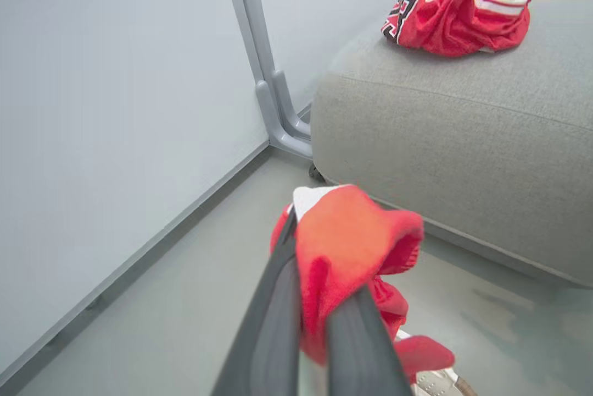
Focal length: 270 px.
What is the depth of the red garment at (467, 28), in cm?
37.1
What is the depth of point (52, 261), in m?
0.429
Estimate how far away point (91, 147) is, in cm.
42.4
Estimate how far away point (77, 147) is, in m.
0.408
